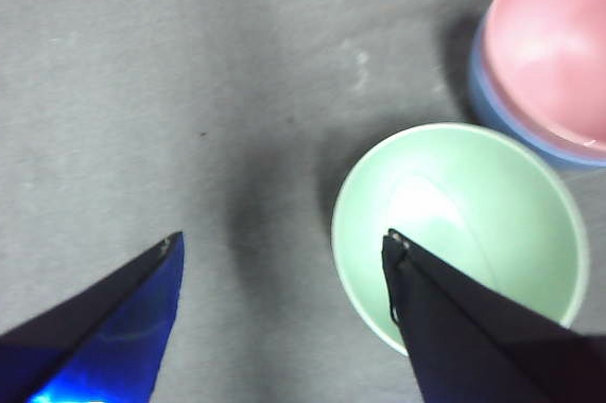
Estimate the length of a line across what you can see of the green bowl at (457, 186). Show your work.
Real span ≈ 14.5 cm
Edges: (333, 253), (577, 211)
Span in pixels = √((577 − 333)² + (253 − 211)²) = 248 px
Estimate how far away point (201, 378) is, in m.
0.341
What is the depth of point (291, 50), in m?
0.432
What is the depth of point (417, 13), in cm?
44.0
